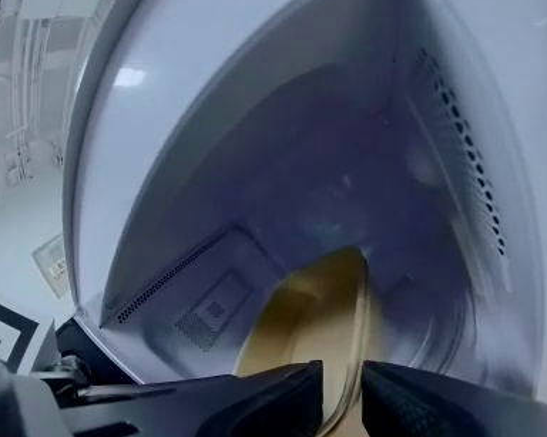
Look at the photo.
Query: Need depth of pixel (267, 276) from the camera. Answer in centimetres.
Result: 38
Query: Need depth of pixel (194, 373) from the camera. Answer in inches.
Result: 9
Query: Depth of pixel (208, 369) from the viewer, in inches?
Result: 9
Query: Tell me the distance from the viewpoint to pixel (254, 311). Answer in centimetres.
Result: 34
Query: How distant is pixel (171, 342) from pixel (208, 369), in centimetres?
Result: 6
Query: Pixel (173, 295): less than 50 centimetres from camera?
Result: yes
